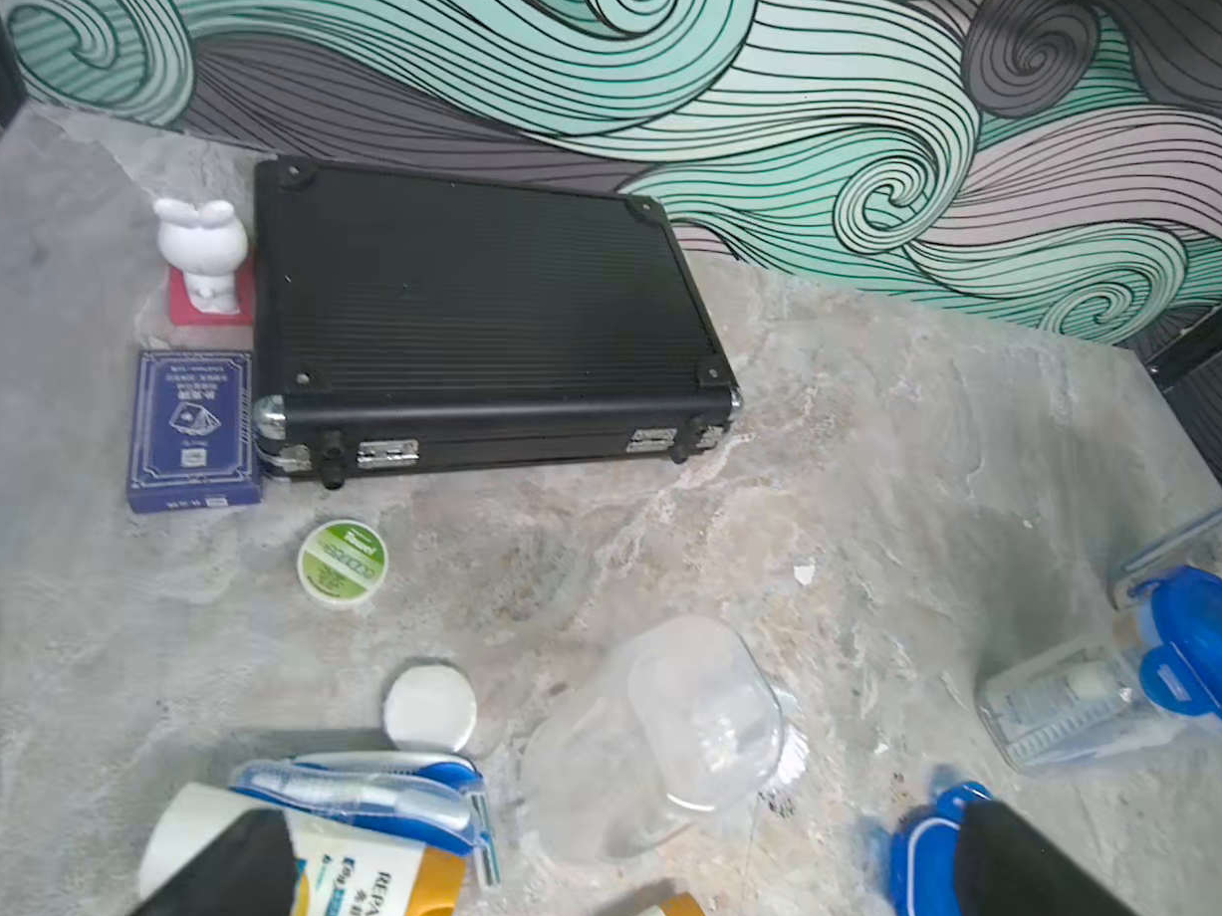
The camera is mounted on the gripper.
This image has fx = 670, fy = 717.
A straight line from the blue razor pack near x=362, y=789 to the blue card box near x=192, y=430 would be 20.5 centimetres long.
